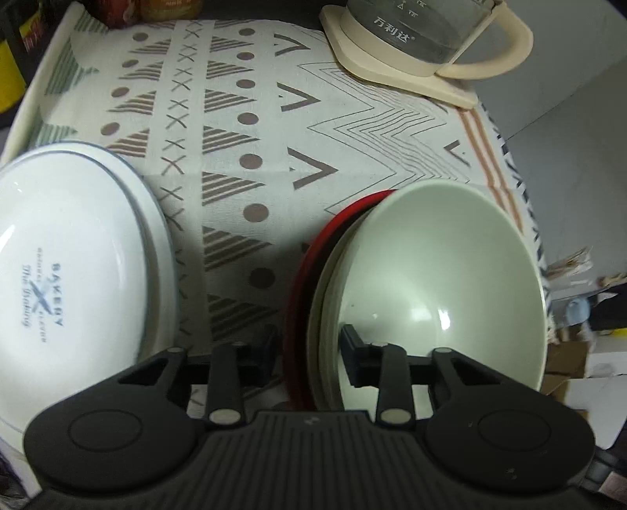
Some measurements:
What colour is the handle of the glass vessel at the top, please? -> Cream or beige
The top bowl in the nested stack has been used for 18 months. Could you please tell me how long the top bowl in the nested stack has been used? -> 18 months
Is the pale green bowl at pixel (450, 267) or the spot at (511, 132) the nearer one? -> pale green bowl at pixel (450, 267)
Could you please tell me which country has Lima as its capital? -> Lima is the capital of Peru.
What's the distance to the spot at (154, 249) from the camera position (mm)? Number only. -> 139
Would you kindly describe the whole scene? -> A black gripper reaches over a table spread with a patterned cloth, where dishes are stacked on the left and nested bowls sit near the middle. A glass vessel with a handle stands on a base at the top. The floor and some clutter can be seen on the right.
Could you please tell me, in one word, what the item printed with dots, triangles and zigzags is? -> Tablecloth
